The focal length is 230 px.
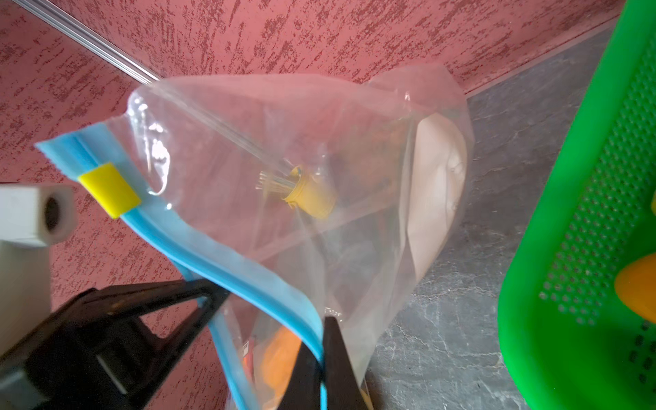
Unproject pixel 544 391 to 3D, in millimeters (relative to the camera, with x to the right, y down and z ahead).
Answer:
(127, 102, 132)

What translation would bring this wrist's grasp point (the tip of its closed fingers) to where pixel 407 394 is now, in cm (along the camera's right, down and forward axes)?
(9.9, 16.6, 17.9)

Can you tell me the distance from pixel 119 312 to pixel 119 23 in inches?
26.87

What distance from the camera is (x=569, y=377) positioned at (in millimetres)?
141

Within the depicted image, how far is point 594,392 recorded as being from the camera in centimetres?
14.0

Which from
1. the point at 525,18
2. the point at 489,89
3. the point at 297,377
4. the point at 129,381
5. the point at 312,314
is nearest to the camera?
the point at 297,377

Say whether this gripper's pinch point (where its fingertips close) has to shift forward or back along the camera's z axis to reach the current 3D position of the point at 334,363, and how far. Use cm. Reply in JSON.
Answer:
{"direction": "back", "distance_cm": 2.3}

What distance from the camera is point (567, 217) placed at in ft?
0.53

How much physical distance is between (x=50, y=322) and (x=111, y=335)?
0.03 meters

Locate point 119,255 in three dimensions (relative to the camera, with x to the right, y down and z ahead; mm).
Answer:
(-494, 123, 556)

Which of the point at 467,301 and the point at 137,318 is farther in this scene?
the point at 467,301

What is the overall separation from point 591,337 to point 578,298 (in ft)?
0.09

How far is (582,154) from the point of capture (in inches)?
6.52

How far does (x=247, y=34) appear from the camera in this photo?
45.1cm

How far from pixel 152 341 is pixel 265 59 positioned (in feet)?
1.64

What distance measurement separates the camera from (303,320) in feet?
0.27

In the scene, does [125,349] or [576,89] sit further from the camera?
[576,89]

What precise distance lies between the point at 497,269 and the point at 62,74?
936 millimetres

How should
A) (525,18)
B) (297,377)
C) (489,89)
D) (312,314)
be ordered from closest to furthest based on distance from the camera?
(297,377)
(312,314)
(525,18)
(489,89)

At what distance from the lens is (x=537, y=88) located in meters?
0.31

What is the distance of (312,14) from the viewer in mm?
386

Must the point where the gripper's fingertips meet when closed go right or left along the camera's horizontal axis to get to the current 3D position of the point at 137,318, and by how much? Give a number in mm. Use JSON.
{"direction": "left", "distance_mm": 118}

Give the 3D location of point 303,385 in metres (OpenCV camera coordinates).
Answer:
(-0.006, 0.049, 0.065)

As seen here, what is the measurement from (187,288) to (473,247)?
1.014ft

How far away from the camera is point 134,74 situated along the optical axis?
61.9cm

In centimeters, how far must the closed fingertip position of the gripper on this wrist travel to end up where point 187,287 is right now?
10.9

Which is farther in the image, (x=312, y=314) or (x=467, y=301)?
(x=467, y=301)
